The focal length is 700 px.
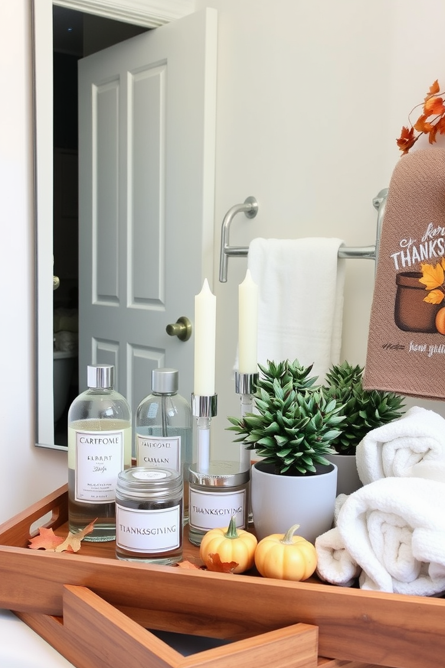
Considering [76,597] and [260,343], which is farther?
[260,343]

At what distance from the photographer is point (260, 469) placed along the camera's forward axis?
2.74ft

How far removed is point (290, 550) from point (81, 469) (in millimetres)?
315

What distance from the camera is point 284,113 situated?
106cm

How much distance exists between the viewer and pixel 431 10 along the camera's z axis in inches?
36.4

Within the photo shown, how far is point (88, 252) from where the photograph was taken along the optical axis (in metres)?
1.16

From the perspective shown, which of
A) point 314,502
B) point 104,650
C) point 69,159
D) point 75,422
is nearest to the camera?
point 104,650

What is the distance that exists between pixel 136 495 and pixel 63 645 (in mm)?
174

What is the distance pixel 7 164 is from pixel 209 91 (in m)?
0.35

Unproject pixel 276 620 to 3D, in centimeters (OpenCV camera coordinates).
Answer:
(5, 28, 68)

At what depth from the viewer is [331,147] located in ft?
3.35

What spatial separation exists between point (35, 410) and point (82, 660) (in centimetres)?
56

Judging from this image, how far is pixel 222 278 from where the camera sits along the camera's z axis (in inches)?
44.0

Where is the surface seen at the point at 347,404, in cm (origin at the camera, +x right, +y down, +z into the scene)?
(16, 9, 91)

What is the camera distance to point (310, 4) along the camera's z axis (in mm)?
1029

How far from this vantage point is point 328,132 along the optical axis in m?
1.02

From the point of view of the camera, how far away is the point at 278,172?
41.9 inches

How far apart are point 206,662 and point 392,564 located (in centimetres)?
22

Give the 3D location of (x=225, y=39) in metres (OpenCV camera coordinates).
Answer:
(0.00, -0.45, 1.09)

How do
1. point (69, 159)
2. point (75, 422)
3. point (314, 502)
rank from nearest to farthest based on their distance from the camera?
point (314, 502), point (75, 422), point (69, 159)

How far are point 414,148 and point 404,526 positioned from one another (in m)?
0.52

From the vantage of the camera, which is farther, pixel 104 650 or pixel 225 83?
pixel 225 83
